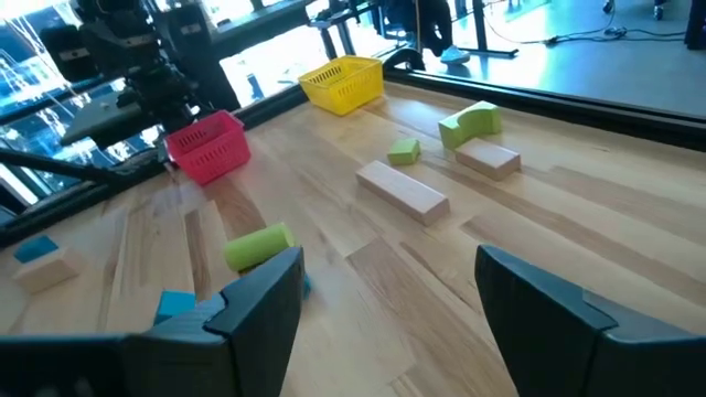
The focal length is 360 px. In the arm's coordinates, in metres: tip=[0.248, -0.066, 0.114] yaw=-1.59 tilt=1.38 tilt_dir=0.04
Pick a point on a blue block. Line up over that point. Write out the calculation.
Blue block: at (178, 302)
Where the gripper would land: below the image
Gap right in the image ~ -0.217 m
Gap up in the image ~ 0.135 m
Image right, in the arm's axes = (cos(yaw), sin(yaw)) = (cos(-1.59), sin(-1.59)) = (-0.019, -1.000)
Image up, in the arm's axes = (-sin(yaw), cos(yaw)) = (1.000, -0.019)
Move = gap right * image right + gap up * image up = -0.217 * (-0.019, -1.000) + 0.135 * (1.000, -0.019) = (0.139, 0.214) m
Target = tip + move = (0.248, -0.066) + (0.139, 0.214) = (0.387, 0.148) m
Distance to move = sqrt(0.139**2 + 0.214**2) = 0.255 m
Lined up before the move (within 0.02 m)? 0.255 >= 0.02, so no
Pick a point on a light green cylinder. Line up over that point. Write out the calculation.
Light green cylinder: at (258, 246)
Where the gripper would land: below the image
Gap right in the image ~ -0.143 m
Gap up in the image ~ 0.175 m
Image right, in the arm's axes = (cos(yaw), sin(yaw)) = (cos(-1.59), sin(-1.59)) = (-0.019, -1.000)
Image up, in the arm's axes = (-sin(yaw), cos(yaw)) = (1.000, -0.019)
Move = gap right * image right + gap up * image up = -0.143 * (-0.019, -1.000) + 0.175 * (1.000, -0.019) = (0.178, 0.140) m
Target = tip + move = (0.248, -0.066) + (0.178, 0.140) = (0.426, 0.074) m
Distance to move = sqrt(0.178**2 + 0.140**2) = 0.226 m
Lined up before the move (within 0.02 m)? 0.226 >= 0.02, so no
